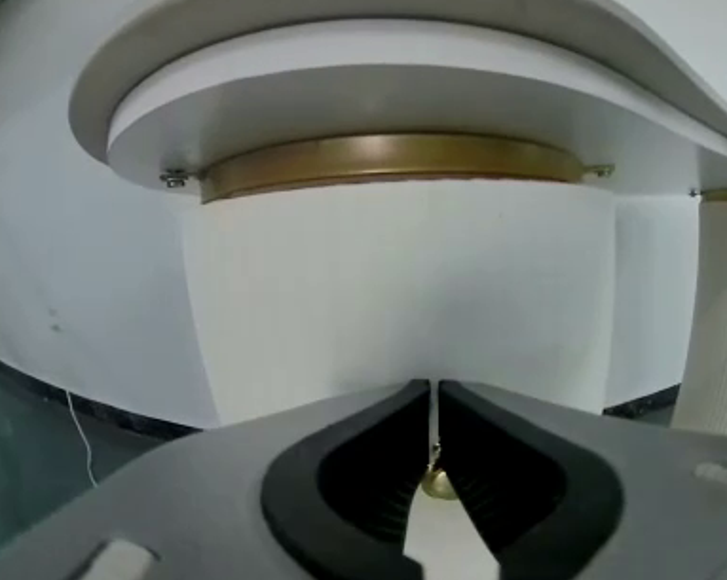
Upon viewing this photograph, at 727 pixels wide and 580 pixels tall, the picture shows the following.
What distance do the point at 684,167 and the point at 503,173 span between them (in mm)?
218

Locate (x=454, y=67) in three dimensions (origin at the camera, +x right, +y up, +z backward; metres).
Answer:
(0.023, 0.064, -0.063)

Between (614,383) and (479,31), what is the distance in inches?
39.23

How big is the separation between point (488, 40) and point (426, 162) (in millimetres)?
70

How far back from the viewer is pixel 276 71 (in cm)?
6.9

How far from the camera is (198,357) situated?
0.823 meters

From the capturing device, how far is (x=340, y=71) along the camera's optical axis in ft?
0.227

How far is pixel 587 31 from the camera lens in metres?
0.048

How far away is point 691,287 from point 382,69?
1117mm

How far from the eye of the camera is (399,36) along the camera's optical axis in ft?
0.197

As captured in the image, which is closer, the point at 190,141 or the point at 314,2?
the point at 314,2

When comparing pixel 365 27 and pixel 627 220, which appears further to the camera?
pixel 627 220

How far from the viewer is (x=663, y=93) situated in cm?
6.6

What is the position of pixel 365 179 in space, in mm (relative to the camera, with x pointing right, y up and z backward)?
(-1, 54, -134)

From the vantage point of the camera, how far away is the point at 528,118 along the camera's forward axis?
0.094 metres

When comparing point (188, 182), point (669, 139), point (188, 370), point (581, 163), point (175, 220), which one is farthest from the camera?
point (188, 370)

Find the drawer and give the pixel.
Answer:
(399, 300)

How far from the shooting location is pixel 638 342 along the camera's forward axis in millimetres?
609
